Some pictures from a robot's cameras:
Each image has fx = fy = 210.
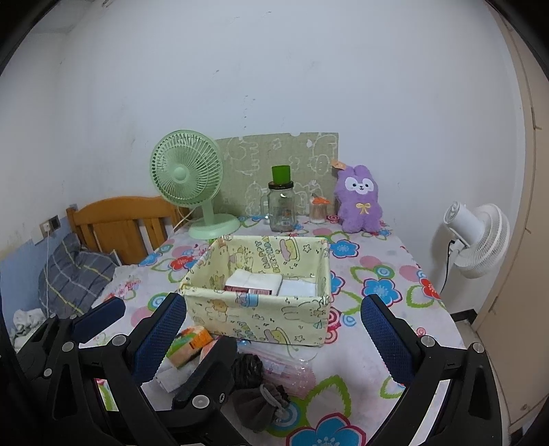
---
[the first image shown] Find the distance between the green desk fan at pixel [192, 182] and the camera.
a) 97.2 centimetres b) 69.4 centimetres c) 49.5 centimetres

c) 49.5 centimetres

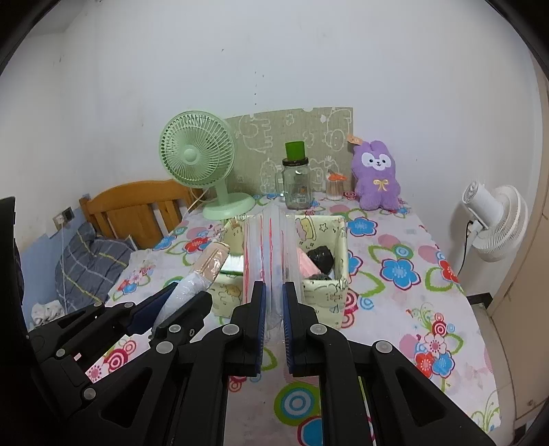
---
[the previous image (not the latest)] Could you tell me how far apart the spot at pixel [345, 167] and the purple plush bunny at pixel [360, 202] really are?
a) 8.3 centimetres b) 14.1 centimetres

b) 14.1 centimetres

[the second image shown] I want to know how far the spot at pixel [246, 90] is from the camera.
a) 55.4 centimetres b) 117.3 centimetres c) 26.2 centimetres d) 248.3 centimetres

a) 55.4 centimetres

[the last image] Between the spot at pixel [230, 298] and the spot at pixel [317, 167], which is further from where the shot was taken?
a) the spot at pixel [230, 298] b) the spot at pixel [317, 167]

b) the spot at pixel [317, 167]

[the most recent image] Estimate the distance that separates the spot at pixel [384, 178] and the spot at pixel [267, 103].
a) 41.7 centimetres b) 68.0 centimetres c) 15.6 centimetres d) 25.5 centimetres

a) 41.7 centimetres

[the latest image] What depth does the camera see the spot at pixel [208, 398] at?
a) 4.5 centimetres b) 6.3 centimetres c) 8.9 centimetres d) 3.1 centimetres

a) 4.5 centimetres

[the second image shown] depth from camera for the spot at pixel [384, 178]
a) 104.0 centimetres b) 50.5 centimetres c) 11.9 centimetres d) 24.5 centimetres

b) 50.5 centimetres

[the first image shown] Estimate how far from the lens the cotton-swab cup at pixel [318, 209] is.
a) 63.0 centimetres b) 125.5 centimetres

a) 63.0 centimetres

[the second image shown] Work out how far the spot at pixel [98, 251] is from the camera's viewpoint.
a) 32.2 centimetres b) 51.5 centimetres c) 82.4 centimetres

c) 82.4 centimetres

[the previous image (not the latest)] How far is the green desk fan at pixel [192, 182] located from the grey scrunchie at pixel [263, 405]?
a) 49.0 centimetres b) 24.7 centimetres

a) 49.0 centimetres

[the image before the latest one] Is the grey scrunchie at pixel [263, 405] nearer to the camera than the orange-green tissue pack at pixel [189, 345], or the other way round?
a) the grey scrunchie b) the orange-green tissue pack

a) the grey scrunchie

